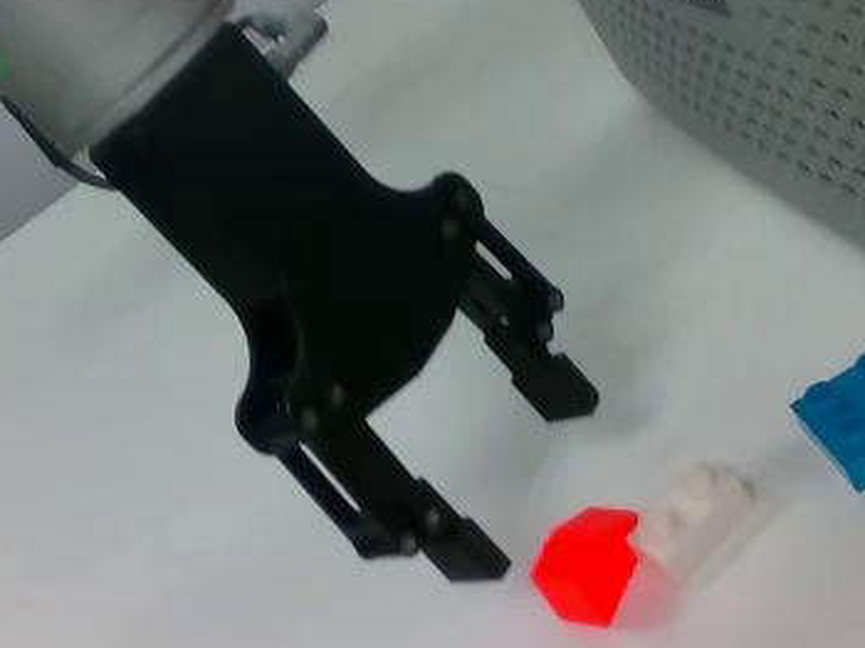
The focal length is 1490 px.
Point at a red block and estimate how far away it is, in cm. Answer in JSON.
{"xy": [586, 562], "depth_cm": 40.2}
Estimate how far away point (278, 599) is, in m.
0.473
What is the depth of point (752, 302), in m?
0.457
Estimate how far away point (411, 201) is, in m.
0.376
